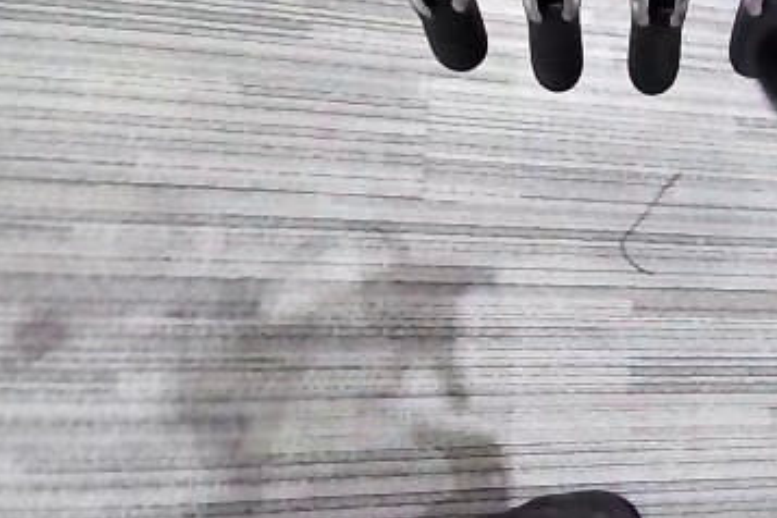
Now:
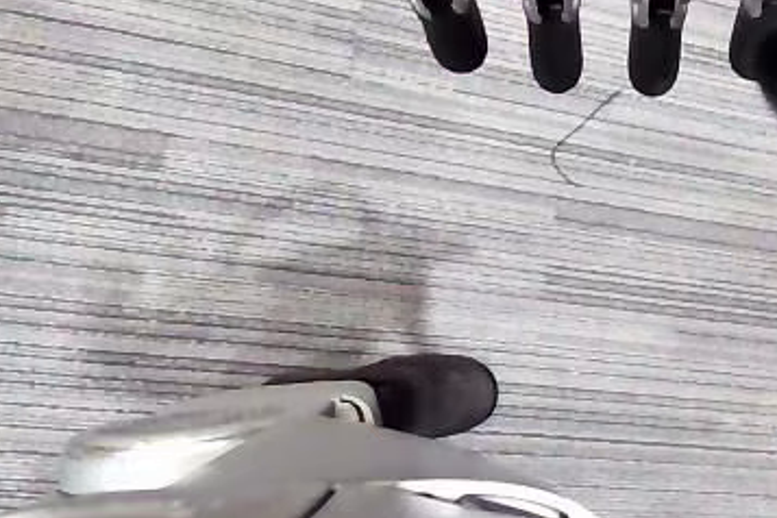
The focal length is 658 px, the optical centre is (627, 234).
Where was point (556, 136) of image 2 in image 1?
[623, 226]
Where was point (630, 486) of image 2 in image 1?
out of view
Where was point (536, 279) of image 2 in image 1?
[622, 373]
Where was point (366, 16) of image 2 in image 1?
[431, 137]
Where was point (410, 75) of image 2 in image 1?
[478, 188]
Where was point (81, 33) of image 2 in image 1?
[171, 194]
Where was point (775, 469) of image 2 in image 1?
out of view
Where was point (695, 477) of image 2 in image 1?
out of view
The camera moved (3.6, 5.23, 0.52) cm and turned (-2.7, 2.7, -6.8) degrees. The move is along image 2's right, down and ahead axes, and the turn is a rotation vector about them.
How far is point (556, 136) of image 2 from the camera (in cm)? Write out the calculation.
Match in image 1: (623, 226)
Lens distortion: small
Corrected for the turn = (623, 226) rotated by (2.7, -2.7, 6.8) degrees = (595, 193)
Parallax in y = 193 − 136 = 57 px
Pixels from centre = 193 − 234 = -41 px
Depth = (focal length × move down − pixels from centre × move ahead) ÷ parallax = (658 × 5.23 − (-41) × 0.52) ÷ 57 = (3441.34 − (-21.32)) ÷ 57 = 3462.66 ÷ 57 = 60.7 cm
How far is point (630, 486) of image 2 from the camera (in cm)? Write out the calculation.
Match in image 1: out of view, so can't triangulate
Depth ≈ 57.3 cm
